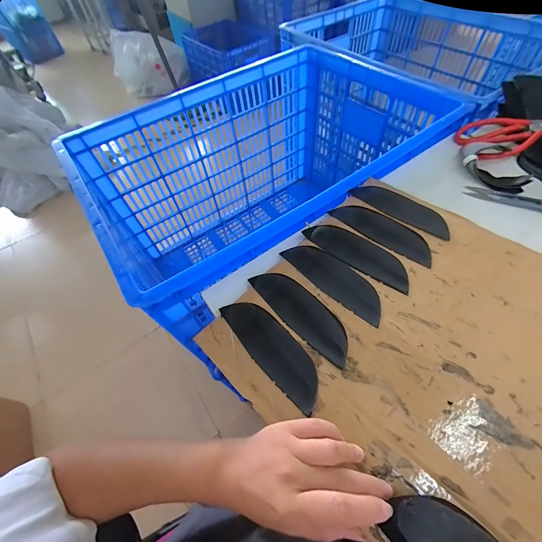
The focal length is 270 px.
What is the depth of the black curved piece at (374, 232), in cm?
35.7
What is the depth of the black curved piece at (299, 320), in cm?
30.9
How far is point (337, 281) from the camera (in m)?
0.328
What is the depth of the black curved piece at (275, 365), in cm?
29.2
